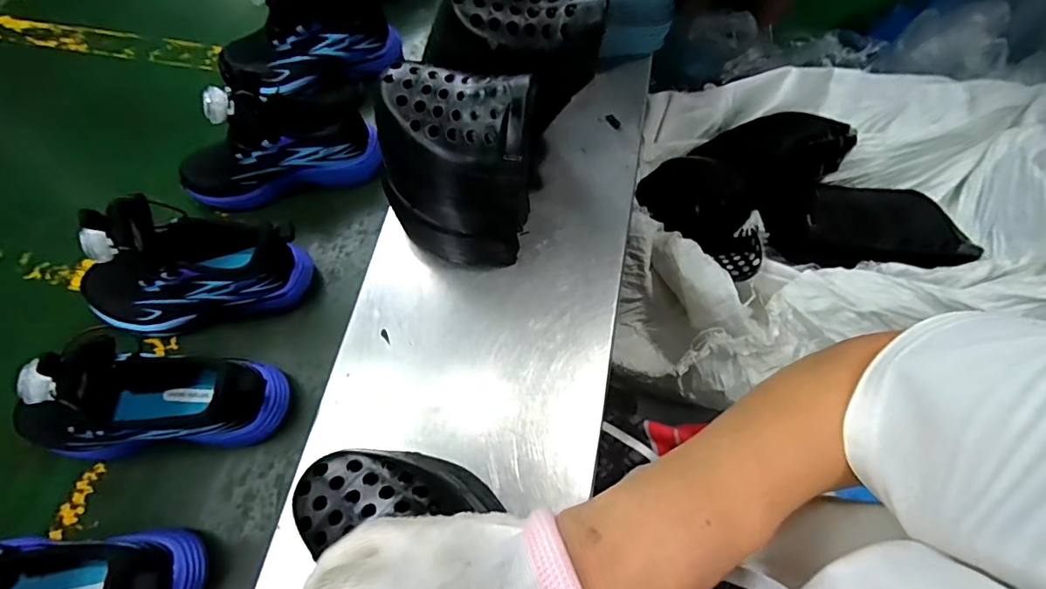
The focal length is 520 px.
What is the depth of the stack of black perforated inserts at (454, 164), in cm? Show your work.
Edge pixels: (453, 69), (453, 263)
True size ≈ 15.9 cm
Apparent size = 263 - 69 = 194 px
Distance from the camera = focal length × true size / apparent size = 520 × 15.9 / 194 = 42.6 cm
